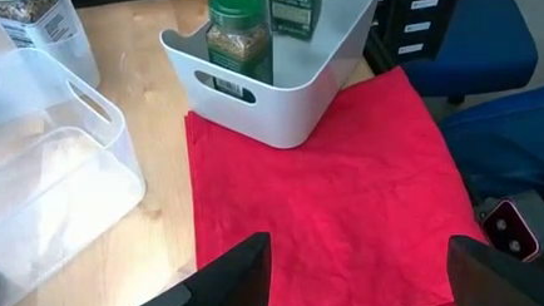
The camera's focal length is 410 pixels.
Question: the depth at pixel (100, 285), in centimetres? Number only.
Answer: 30.5

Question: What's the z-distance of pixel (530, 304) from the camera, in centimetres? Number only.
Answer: 6.3

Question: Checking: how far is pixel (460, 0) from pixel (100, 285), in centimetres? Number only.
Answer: 97.9

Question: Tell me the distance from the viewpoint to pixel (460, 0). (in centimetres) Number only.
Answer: 94.9

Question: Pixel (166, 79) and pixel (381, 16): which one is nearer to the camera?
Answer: pixel (166, 79)

